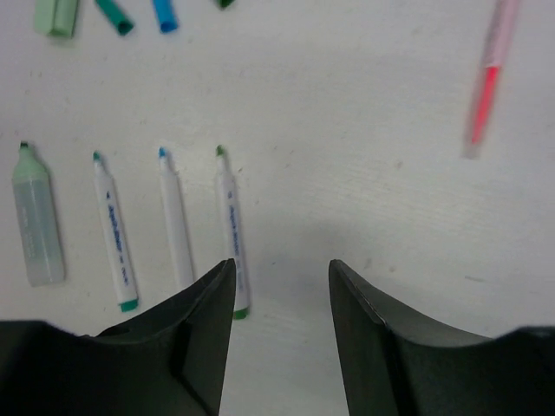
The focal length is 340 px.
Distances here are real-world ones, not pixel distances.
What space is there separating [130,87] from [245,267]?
0.150 metres

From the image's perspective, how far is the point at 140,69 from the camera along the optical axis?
0.779 ft

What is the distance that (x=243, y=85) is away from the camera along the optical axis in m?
0.227

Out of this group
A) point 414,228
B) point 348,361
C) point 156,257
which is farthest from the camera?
point 156,257

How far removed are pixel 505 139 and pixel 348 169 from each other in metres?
0.096

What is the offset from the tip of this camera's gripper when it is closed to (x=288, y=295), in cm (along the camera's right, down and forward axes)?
(0.4, 3.5, 6.9)

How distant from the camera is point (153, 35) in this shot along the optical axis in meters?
0.237

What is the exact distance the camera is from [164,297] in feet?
0.754

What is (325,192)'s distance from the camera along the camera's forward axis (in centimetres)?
21.8

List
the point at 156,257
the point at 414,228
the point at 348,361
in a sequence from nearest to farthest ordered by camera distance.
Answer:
the point at 348,361
the point at 414,228
the point at 156,257

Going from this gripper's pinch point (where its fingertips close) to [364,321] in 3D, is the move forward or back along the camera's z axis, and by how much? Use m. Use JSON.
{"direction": "back", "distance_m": 0.065}

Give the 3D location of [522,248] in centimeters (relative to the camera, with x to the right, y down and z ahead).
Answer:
(14.2, 2.1, 20.1)

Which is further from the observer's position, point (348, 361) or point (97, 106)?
point (97, 106)

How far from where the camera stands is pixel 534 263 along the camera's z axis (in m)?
0.200

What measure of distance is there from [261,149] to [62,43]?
170 mm

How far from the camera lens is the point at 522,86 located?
0.671 feet

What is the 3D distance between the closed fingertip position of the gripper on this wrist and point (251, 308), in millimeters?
87

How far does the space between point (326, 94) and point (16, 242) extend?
0.802 feet

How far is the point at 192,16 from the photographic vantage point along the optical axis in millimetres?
234

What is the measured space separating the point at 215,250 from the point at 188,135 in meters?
0.080

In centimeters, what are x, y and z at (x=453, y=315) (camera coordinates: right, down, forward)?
(10.2, 6.2, 20.5)

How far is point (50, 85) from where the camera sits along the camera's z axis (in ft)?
0.808

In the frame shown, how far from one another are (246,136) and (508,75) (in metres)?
0.166

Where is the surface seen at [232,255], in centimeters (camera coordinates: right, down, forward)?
(-3.4, 2.7, 22.4)

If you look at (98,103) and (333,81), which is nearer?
(333,81)

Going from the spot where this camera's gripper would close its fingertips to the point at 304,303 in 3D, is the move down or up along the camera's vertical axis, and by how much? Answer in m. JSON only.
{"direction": "down", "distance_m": 0.040}

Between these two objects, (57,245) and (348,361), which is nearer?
(348,361)
